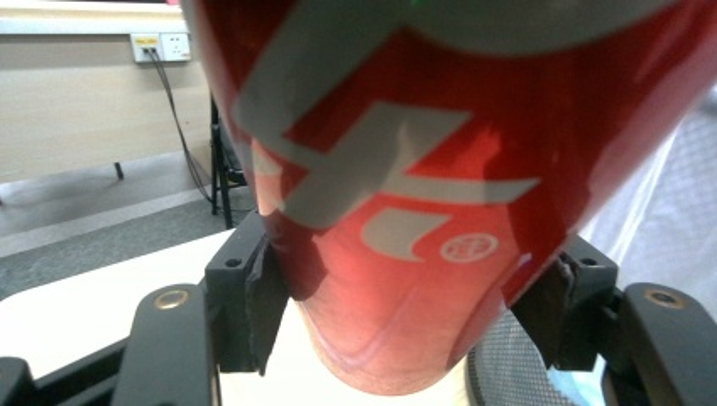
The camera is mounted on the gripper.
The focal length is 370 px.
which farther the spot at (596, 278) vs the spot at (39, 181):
spot at (39, 181)
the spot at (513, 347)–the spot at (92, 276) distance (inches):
15.4
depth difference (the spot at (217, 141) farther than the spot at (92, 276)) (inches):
27.9
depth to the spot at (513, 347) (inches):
9.6
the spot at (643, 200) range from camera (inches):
4.9
